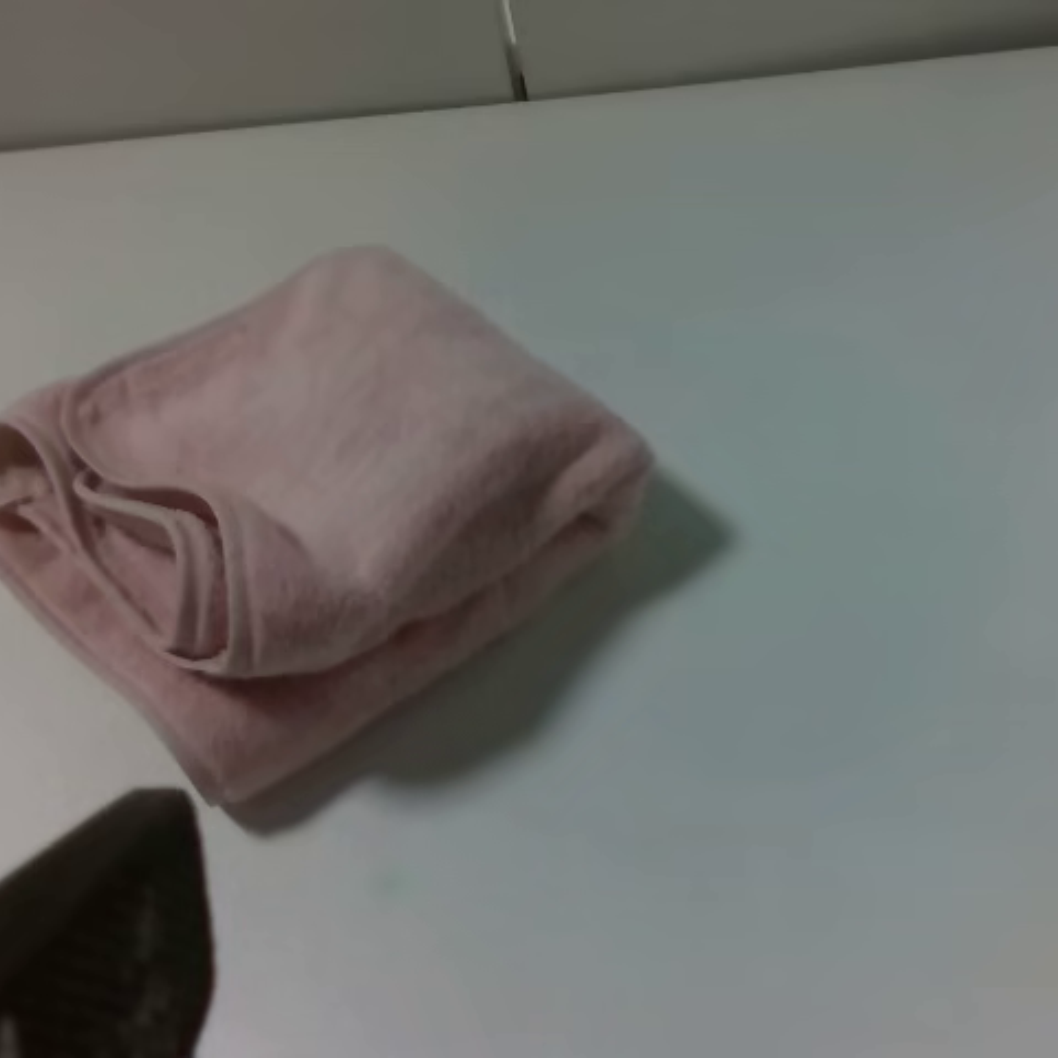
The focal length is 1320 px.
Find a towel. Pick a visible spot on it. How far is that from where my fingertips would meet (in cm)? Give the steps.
Where the fingertips would meet: pixel (718, 879), depth: about 12.0 cm
Towel: pixel (318, 508), depth: about 42.9 cm
Ahead = object depth - fingertip depth = 42.9 - 12.0 = 30.9 cm
Right of the fingertips: about -11.7 cm
Down from the fingertips: about -4.0 cm
Straight-line distance = sqrt(ahead^2 + right^2 + down^2) = sqrt(30.9^2 + (-11.7)^2 + (-4.0)^2) = 33.3 cm
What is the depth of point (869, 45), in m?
0.642
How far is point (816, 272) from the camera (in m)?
0.558
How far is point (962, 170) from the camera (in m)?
0.591
